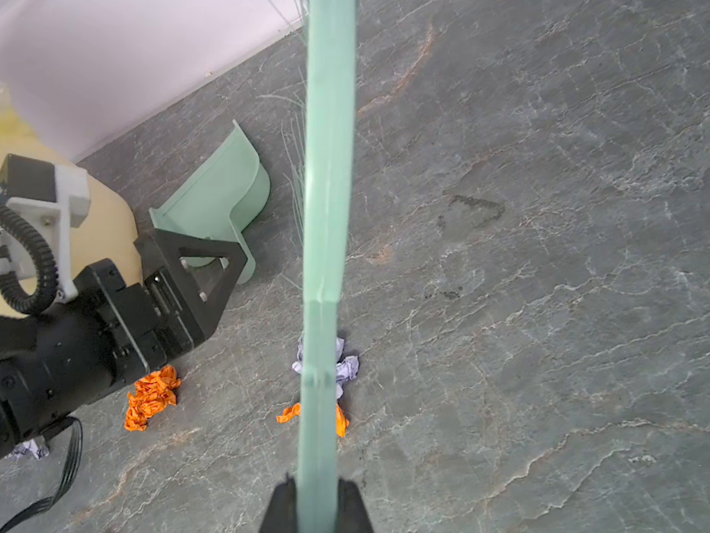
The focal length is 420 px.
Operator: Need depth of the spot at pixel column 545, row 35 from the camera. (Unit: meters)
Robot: The spot at pixel column 545, row 35 sits about 0.365 m away.
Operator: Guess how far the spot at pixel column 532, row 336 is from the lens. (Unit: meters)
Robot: Looks like 0.293 m.
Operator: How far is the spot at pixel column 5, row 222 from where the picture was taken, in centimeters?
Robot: Maybe 19.8 cm.
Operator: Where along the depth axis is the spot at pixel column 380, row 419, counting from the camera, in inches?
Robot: That's 12.3 in.
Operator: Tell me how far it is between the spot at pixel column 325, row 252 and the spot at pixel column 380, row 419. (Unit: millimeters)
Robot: Somewhere around 249 mm.
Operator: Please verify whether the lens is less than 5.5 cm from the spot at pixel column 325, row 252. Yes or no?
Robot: no
